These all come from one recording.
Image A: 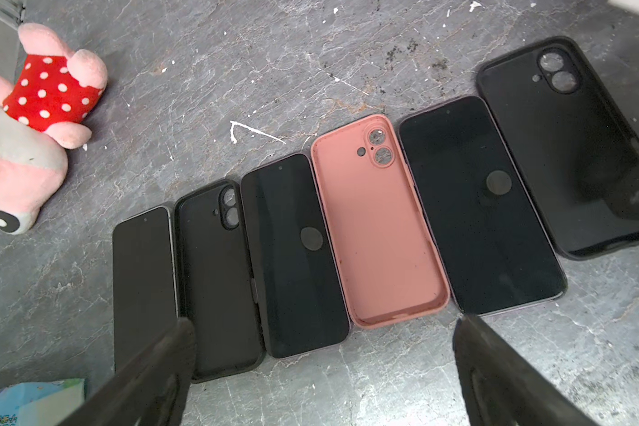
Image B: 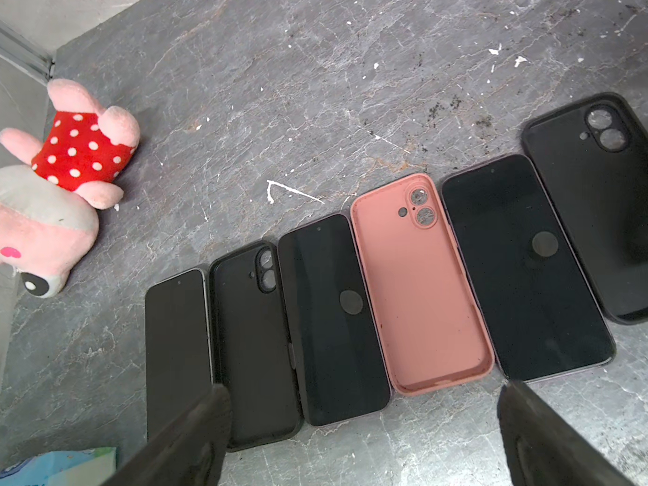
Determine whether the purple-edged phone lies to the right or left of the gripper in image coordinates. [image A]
Right.
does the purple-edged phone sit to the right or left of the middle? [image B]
Right.
